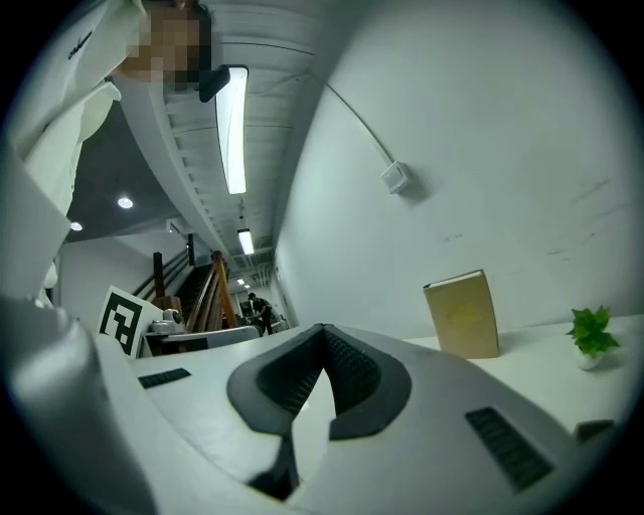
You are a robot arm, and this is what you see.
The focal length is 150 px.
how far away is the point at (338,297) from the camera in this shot Approx. 1169 mm.
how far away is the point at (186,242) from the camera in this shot Approx. 4259 mm.
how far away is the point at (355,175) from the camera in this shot Approx. 708 mm.
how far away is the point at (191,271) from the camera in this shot Approx. 4062 mm.
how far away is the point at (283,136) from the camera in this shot Approx. 1372 mm.
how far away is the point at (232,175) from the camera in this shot Approx. 1221 mm.
